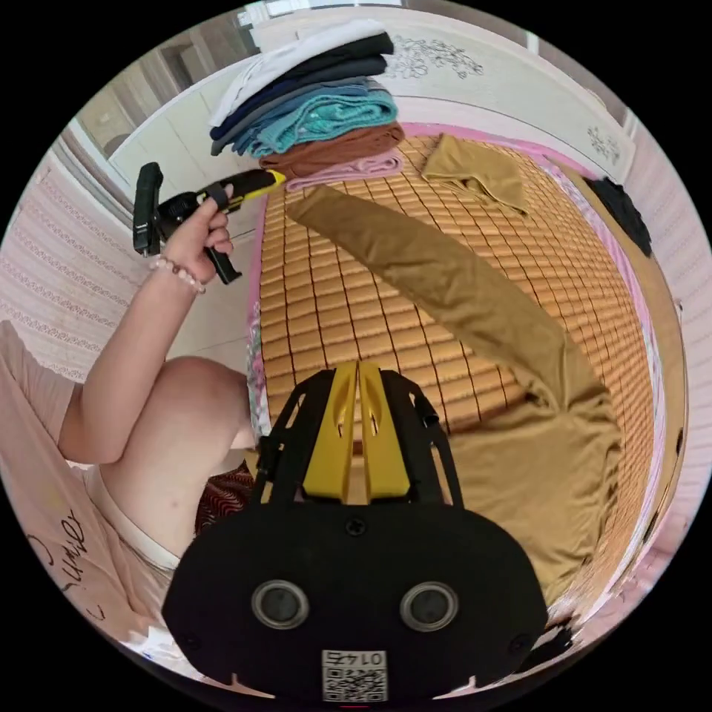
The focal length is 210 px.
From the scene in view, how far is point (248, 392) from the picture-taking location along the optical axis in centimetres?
23.7

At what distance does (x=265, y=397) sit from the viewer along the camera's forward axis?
0.232 metres

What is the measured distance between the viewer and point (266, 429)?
224 mm

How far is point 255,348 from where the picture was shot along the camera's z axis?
0.255 m

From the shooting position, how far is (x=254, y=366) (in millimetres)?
242
